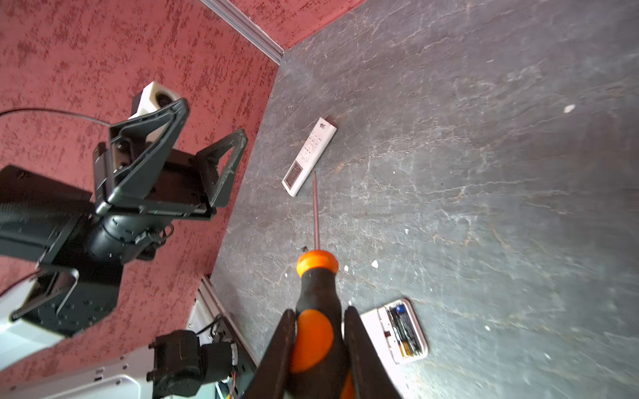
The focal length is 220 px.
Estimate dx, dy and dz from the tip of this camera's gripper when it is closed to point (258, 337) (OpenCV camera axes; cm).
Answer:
(-11.1, 21.1, 34.1)

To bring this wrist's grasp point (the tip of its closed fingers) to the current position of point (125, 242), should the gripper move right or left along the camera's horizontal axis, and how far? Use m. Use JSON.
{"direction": "left", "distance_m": 0.192}

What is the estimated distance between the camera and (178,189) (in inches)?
8.62

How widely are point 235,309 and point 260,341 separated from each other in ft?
0.41

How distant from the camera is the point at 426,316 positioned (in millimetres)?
242

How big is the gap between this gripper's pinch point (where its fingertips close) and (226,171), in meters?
0.17

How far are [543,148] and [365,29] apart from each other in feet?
1.24

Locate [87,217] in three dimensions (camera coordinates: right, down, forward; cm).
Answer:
(-22.7, 2.2, 22.3)

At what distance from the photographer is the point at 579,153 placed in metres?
0.19

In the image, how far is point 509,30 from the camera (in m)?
0.26

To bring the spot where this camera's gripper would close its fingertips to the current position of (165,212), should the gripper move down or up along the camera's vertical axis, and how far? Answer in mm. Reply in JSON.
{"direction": "up", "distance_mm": 34}

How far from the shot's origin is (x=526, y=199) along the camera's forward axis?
0.21 m

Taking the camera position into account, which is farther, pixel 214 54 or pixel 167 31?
pixel 214 54

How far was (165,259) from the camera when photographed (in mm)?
639

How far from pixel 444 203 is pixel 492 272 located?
77 mm

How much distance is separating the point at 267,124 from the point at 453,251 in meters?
0.57

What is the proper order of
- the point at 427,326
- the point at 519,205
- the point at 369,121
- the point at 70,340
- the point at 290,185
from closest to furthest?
1. the point at 519,205
2. the point at 427,326
3. the point at 369,121
4. the point at 290,185
5. the point at 70,340

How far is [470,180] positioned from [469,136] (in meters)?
0.05

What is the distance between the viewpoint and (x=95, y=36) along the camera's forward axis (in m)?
0.50

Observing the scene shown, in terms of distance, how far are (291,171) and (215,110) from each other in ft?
1.22

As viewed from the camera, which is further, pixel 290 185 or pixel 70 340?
pixel 70 340

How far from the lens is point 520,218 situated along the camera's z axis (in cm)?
20.8

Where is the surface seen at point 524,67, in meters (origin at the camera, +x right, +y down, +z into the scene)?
(0.222, -0.125, 0.238)

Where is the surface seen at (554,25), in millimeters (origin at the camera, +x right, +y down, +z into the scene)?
(244, -161, 229)

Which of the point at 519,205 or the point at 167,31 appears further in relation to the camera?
the point at 167,31

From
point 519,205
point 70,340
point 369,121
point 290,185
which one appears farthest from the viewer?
point 70,340

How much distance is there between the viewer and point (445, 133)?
27.9cm
